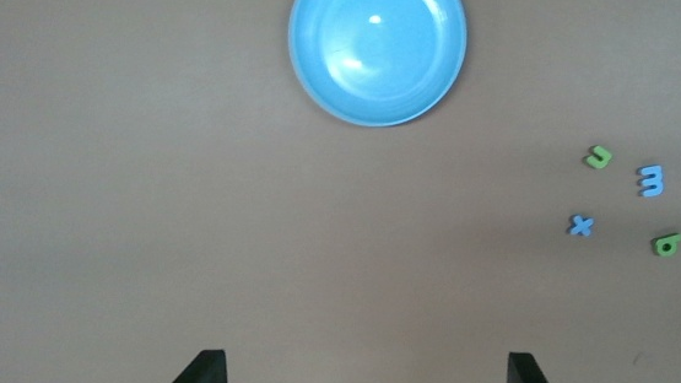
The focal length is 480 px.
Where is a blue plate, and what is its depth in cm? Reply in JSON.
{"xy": [377, 22], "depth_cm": 55.5}
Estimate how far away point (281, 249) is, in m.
0.610
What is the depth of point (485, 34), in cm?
55.9
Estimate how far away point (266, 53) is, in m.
0.568
